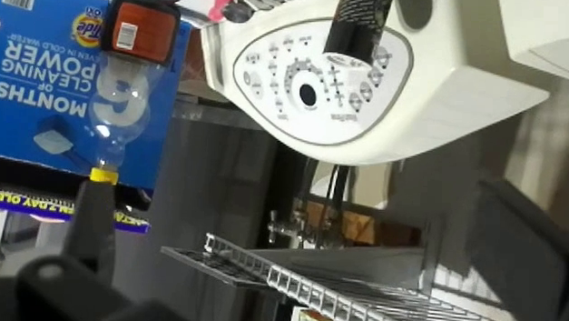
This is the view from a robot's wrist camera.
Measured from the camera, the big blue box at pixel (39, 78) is 0.81 meters away.
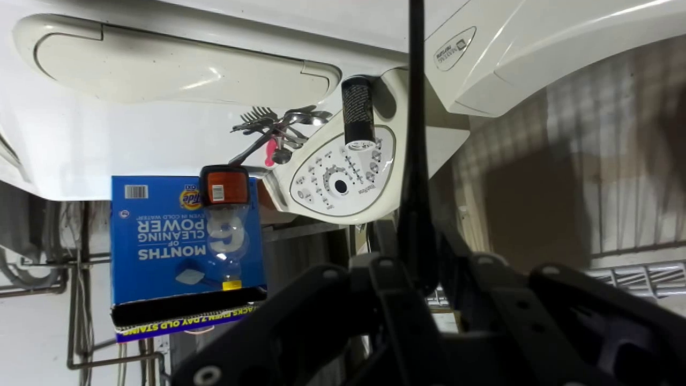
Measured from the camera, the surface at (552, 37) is 0.35 meters away.
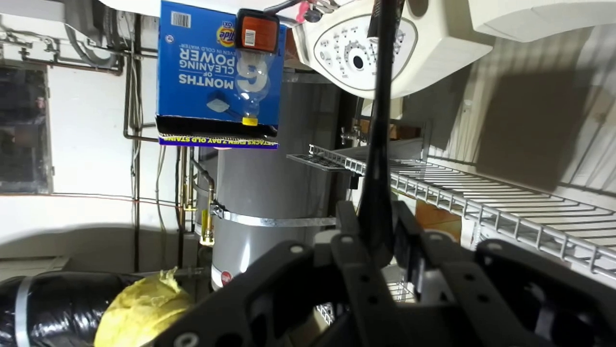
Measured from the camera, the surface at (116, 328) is 1.30 meters away.
